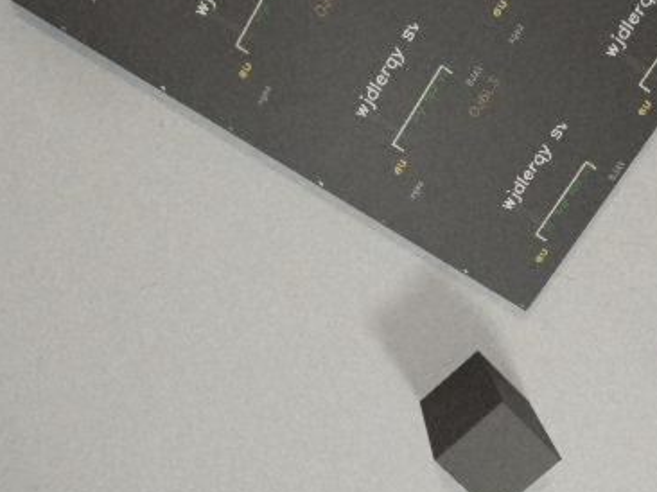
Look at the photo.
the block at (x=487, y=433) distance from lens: 247mm.
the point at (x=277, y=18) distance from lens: 251mm.
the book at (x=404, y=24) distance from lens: 251mm.
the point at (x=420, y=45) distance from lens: 253mm.
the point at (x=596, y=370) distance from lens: 290mm.
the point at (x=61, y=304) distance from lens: 285mm.
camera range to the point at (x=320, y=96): 257mm.
